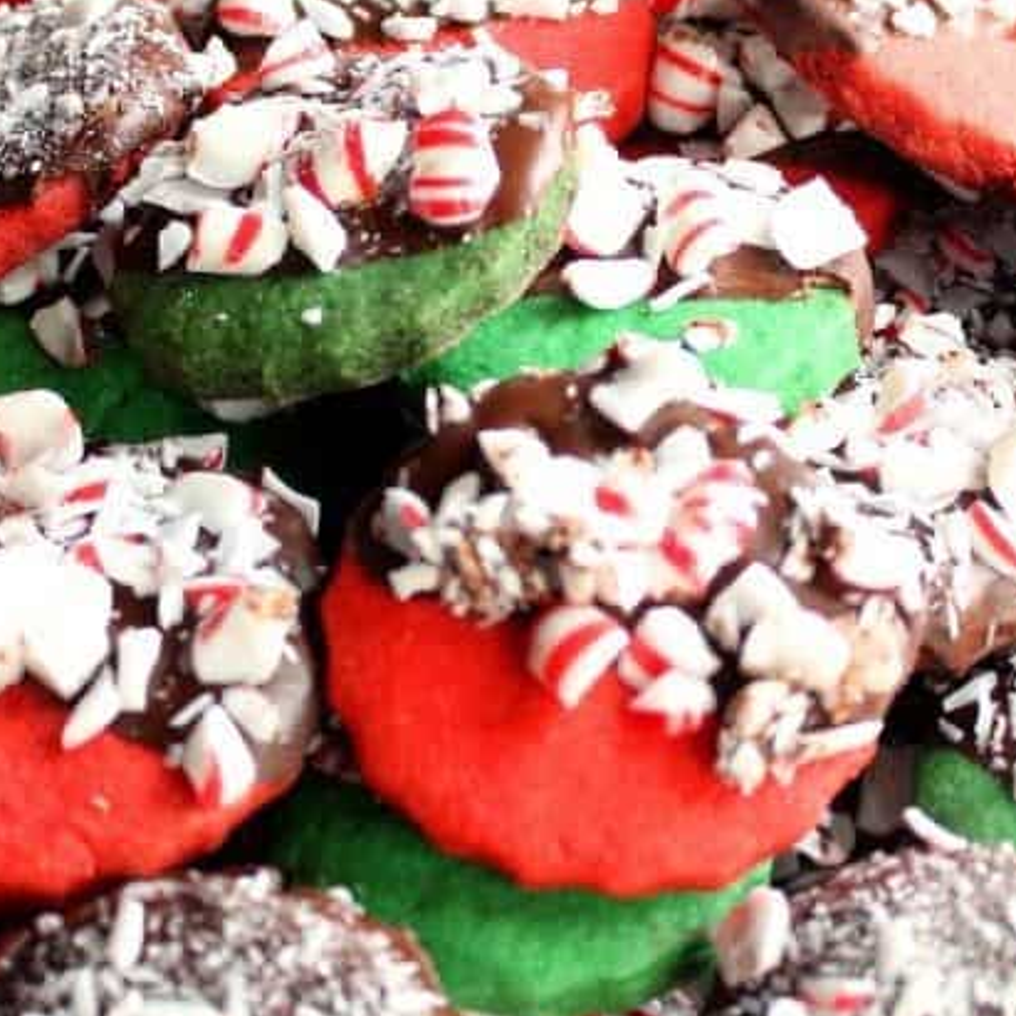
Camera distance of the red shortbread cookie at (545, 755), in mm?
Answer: 380 millimetres
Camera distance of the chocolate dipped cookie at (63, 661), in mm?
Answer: 384 millimetres
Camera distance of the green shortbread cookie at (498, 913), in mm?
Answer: 393 millimetres
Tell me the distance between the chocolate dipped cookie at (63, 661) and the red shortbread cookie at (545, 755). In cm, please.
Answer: 4.9 centimetres
